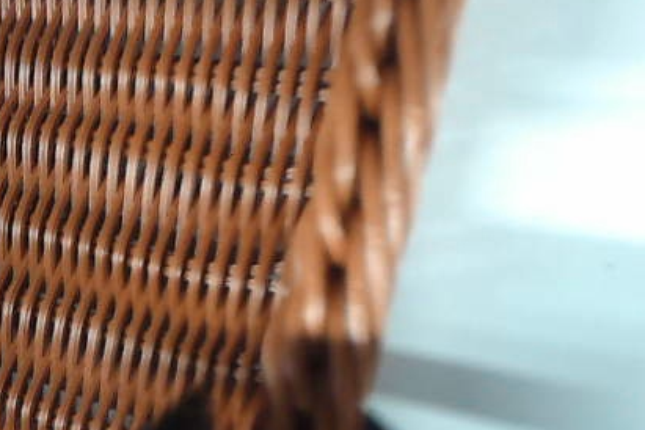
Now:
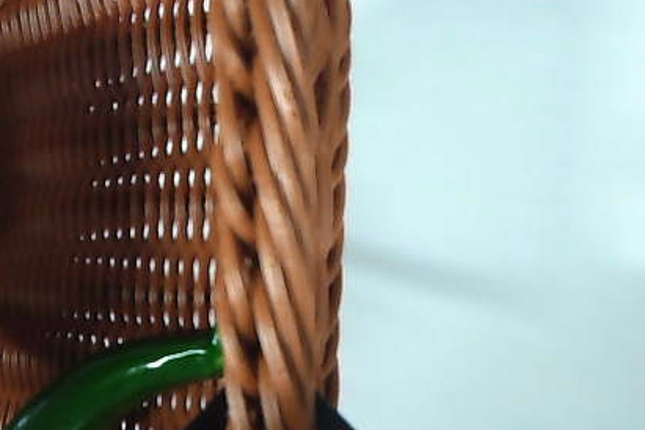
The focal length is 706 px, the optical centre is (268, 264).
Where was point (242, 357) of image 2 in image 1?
moved
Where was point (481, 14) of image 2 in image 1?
out of view
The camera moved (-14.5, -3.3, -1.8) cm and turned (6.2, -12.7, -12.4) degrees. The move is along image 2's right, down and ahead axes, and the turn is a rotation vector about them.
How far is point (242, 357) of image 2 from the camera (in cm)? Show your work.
In image 1: it moved, so can't triangulate
Depth by eye ≈ 10.2 cm
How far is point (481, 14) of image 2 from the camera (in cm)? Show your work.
In image 1: out of view, so can't triangulate
Depth by eye ≈ 28.8 cm
